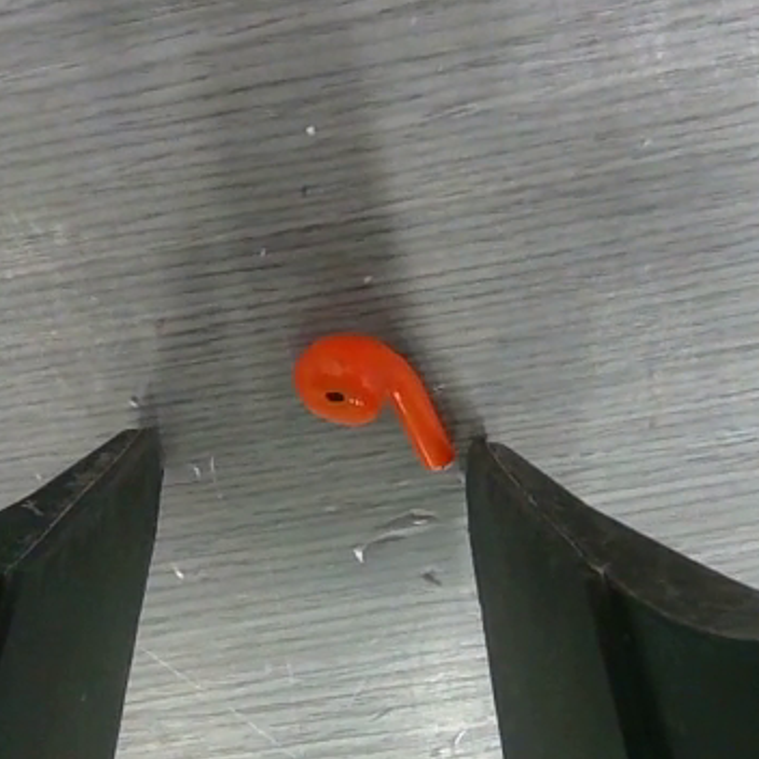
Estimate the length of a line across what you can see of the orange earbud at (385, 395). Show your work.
Physical size ≈ 2.8 cm
Opposite edges: (300, 355), (442, 422)
Size in pixels = sqrt((442 - 300)^2 + (422 - 355)^2) = 157 px
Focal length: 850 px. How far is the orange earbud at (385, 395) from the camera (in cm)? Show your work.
Depth = focal length * physical size / size in pixels = 850 * 2.8 / 157 = 15.2 cm
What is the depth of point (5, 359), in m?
0.14
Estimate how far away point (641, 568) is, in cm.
8.9
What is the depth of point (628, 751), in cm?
7.2
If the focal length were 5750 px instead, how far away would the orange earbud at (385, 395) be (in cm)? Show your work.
Depth = focal length * physical size / size in pixels = 5750 * 2.8 / 157 = 102.5 cm
